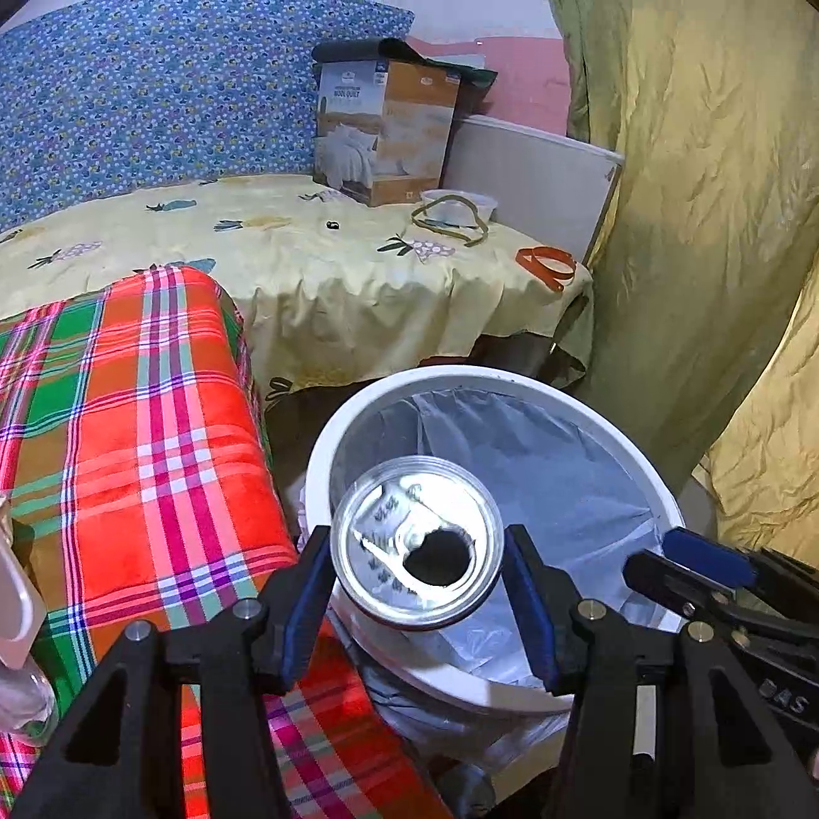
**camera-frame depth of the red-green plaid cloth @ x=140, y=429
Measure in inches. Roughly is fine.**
7 in.

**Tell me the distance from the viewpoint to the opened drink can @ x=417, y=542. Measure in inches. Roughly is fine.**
4 in.

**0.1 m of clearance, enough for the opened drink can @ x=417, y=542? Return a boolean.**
True

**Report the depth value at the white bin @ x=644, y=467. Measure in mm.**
253 mm.

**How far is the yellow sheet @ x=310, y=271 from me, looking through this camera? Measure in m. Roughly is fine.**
0.55 m.

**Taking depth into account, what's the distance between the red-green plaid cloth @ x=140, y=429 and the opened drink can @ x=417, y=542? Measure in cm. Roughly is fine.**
18 cm.

